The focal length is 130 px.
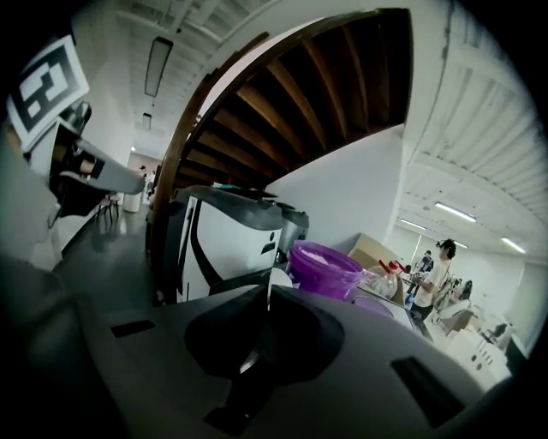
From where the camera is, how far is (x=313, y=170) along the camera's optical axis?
1.551m

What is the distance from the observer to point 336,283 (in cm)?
19.3

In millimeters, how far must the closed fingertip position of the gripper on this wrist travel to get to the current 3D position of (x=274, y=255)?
720

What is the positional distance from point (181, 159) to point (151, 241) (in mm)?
951

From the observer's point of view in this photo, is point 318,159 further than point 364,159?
Yes

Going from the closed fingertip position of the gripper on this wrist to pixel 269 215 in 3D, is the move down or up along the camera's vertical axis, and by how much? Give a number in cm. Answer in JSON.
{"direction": "up", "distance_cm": 8.7}

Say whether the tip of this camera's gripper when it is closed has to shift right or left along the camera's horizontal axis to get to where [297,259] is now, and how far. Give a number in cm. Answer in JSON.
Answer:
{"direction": "right", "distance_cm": 5.7}

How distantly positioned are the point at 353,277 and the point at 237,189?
0.626 meters

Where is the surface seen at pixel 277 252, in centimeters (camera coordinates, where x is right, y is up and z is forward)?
(6.5, -27.2, 115.9)

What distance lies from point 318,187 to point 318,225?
46.9 centimetres

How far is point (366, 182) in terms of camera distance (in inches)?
47.72

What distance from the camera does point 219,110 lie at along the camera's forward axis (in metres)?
0.744

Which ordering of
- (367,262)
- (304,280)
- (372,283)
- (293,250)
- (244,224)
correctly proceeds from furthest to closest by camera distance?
(367,262) → (372,283) → (244,224) → (293,250) → (304,280)

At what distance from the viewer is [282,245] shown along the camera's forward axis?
3.806ft

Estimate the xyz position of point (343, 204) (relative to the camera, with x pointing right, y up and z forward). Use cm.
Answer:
(83.9, 20.9, 136.3)

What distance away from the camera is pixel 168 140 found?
326.2 cm

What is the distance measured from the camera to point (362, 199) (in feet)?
4.096

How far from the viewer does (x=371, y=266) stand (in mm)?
993

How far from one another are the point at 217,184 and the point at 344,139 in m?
1.450

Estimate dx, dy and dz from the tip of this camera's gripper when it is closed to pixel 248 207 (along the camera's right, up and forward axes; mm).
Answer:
(-87, 120, 439)

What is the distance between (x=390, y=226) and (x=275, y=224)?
131.5cm

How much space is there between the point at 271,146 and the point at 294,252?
55.23 inches

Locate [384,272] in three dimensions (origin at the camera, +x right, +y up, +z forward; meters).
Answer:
(0.680, -0.297, 0.602)

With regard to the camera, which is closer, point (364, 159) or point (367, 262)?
point (367, 262)

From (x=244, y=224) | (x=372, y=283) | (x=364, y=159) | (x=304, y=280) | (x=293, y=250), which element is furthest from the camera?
(x=364, y=159)

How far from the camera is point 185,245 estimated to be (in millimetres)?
579

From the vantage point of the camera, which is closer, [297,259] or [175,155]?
[297,259]
